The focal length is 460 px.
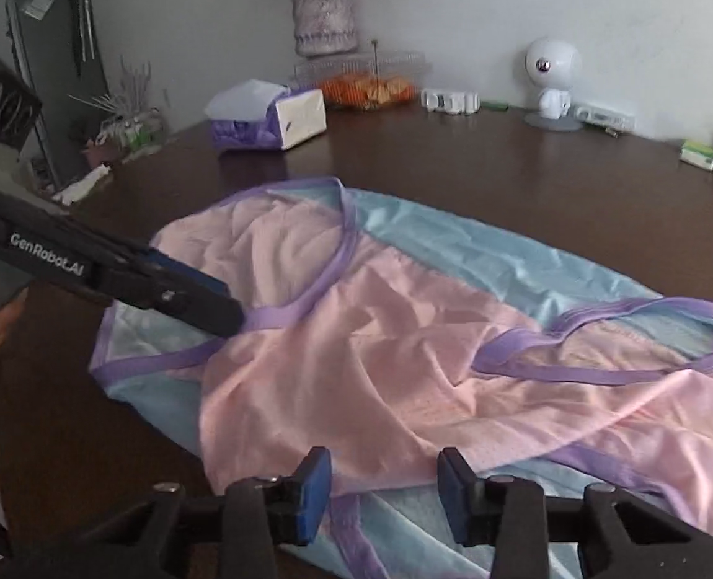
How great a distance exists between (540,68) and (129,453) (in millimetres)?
620

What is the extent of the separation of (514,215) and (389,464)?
0.256 m

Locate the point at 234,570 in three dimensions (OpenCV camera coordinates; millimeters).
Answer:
(-19, 40, 57)

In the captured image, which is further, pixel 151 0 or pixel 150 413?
pixel 151 0

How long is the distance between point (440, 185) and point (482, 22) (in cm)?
45.2

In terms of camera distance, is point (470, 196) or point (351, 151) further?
point (351, 151)

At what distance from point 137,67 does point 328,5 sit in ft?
5.603

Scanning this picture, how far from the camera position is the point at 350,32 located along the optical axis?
83.6 centimetres

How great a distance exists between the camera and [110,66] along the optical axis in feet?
7.662

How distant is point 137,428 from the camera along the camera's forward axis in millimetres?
222

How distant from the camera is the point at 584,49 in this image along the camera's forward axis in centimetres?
56.5

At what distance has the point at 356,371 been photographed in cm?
21.7

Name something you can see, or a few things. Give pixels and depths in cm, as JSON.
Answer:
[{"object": "tissue box", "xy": [269, 117], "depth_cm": 55.2}]

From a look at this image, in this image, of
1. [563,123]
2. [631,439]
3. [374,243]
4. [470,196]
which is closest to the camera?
[631,439]

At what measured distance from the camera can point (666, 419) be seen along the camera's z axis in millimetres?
173

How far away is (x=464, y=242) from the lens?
12.80 inches

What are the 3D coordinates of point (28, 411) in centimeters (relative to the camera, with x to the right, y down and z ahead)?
(-22.2, 7.3, 24.5)

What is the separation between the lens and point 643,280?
26.9 cm
